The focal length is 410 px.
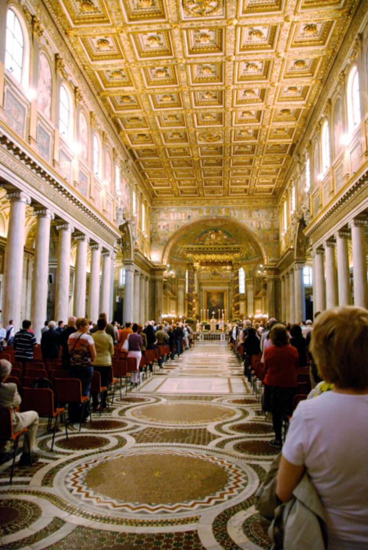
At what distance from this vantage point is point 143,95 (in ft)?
66.4

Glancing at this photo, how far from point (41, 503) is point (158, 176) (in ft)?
93.6

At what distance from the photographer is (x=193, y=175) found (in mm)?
30719

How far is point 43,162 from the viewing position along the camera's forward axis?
13.5 m

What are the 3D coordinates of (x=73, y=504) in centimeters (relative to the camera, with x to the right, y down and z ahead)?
(-107, 221, 399)

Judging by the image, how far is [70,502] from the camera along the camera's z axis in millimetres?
4016

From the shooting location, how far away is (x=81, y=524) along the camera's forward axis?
3.59 meters

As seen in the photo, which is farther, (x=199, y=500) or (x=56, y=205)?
(x=56, y=205)

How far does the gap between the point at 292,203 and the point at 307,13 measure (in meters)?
14.7

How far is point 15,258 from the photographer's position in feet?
40.4

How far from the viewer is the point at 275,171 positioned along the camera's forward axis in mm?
29672

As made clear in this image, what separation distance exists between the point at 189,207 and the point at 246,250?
6.97 meters

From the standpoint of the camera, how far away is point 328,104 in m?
18.3

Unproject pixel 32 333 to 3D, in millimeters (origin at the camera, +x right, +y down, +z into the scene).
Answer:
(-3202, 1234, 8711)

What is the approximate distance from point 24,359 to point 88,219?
449 inches

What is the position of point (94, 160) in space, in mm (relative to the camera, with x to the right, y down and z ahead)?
(-4405, -5612, 20266)

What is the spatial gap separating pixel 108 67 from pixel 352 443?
762 inches

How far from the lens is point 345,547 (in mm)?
1621

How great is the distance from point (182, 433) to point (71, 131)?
14.3m

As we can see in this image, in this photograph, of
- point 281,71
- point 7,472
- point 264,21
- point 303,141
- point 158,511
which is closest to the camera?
point 158,511

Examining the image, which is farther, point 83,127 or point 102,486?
point 83,127

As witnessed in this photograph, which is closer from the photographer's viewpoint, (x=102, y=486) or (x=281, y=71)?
(x=102, y=486)

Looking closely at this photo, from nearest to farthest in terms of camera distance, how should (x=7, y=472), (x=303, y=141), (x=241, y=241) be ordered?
(x=7, y=472) → (x=303, y=141) → (x=241, y=241)
